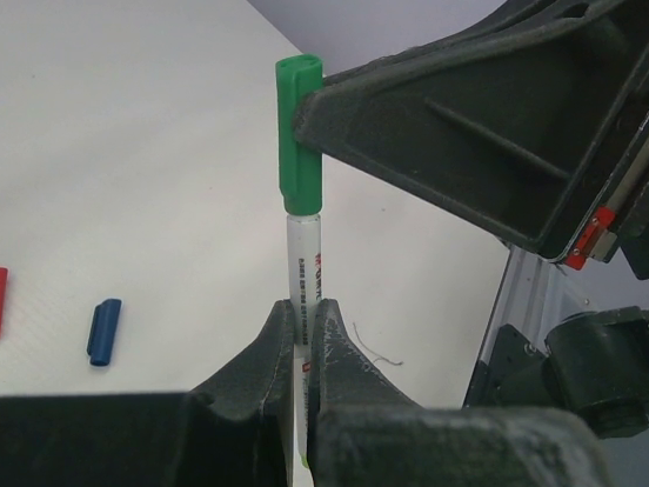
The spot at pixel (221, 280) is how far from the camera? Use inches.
The estimated depth of the spot at pixel (221, 280) from the camera is 14.0 in.
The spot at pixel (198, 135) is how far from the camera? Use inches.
The estimated depth of the spot at pixel (198, 135) from the camera is 16.7 in.
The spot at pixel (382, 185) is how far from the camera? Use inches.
The estimated depth of the spot at pixel (382, 185) from the camera is 21.3 in.
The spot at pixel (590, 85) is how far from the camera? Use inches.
The estimated depth of the spot at pixel (590, 85) from the camera is 4.9 in.
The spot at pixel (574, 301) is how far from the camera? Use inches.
The estimated depth of the spot at pixel (574, 301) from the camera is 24.5 in.
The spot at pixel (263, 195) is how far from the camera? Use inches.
The estimated depth of the spot at pixel (263, 195) from the camera is 16.9 in.
